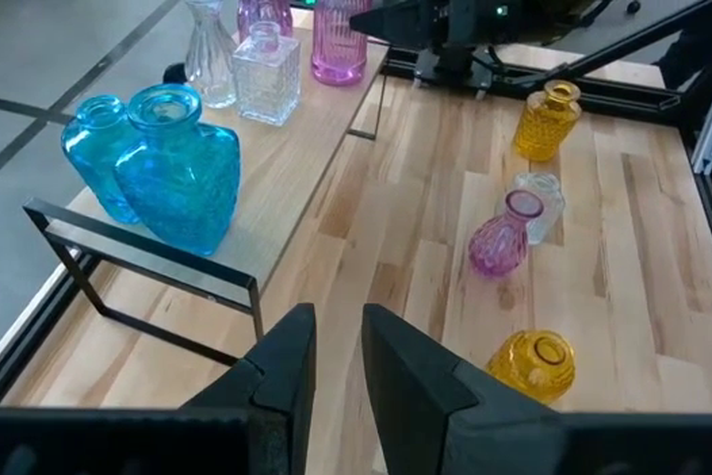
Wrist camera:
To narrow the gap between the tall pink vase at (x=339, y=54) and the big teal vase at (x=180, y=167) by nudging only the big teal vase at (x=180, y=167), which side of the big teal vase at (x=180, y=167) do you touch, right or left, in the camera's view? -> Left
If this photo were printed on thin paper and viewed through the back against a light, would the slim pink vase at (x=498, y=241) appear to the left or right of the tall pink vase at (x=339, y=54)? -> Left
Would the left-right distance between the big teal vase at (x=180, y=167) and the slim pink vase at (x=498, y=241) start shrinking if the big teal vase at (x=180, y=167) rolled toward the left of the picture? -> No
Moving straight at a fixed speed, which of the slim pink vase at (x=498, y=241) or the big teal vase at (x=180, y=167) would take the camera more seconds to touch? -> The slim pink vase
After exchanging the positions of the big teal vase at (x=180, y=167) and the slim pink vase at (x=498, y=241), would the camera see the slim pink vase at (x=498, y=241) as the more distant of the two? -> No
